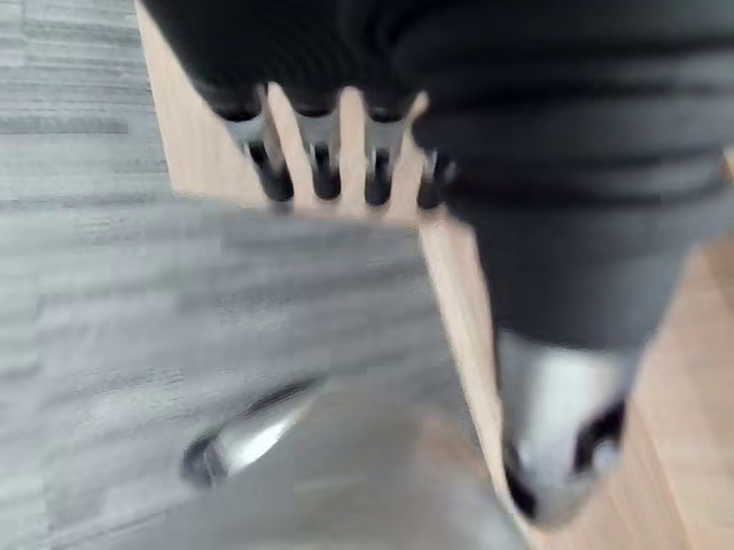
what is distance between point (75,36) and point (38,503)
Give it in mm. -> 681 millimetres
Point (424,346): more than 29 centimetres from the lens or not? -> yes
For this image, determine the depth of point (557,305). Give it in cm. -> 5.6 centimetres
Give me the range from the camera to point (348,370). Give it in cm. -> 55.9 centimetres
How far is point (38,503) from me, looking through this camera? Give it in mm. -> 383 millimetres
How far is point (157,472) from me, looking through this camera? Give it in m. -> 0.431 metres
